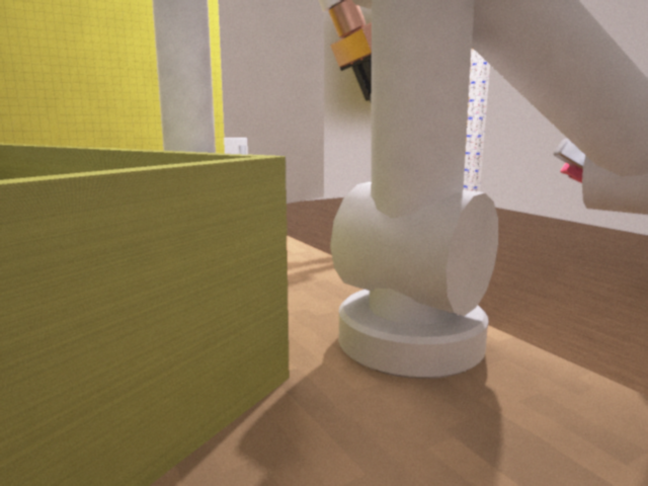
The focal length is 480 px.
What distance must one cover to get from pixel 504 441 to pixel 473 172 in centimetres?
168.0

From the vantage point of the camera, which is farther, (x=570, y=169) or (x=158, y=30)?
(x=570, y=169)

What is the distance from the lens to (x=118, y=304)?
9.13 inches

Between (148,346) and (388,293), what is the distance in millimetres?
201

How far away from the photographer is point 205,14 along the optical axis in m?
0.512

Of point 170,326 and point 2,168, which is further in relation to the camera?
point 2,168

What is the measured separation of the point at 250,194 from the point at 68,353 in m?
0.140

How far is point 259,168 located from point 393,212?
0.380ft

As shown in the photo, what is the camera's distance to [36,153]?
0.465 metres

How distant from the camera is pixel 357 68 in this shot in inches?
28.83

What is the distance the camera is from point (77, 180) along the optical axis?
0.206 m

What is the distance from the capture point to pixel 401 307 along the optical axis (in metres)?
0.388

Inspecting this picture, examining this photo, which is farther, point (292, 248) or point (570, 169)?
point (292, 248)

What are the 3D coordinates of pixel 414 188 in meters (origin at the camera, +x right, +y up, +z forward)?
(0.068, 0.040, 0.360)

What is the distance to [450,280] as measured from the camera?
1.145ft

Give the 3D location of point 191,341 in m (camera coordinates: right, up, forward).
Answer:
(-0.076, -0.057, 0.278)

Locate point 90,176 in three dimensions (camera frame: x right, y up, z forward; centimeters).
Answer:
(-10.2, 2.9, 21.1)

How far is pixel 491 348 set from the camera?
42.4cm

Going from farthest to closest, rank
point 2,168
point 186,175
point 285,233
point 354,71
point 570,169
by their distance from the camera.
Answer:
point 354,71, point 570,169, point 2,168, point 285,233, point 186,175

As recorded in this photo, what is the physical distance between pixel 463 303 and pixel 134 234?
0.250m

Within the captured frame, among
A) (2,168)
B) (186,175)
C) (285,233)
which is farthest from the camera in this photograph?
(2,168)

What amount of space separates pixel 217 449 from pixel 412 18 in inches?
12.14

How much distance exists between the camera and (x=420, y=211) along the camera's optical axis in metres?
0.363
